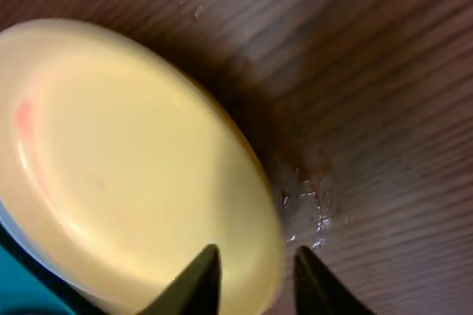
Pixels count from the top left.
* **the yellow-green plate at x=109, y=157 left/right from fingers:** Left 8.3 cm
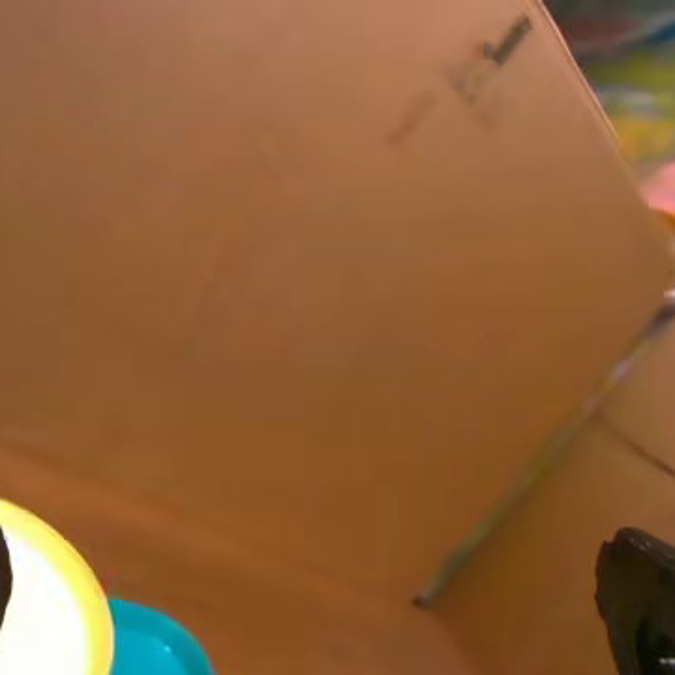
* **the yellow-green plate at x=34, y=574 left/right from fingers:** Left 20.2 cm
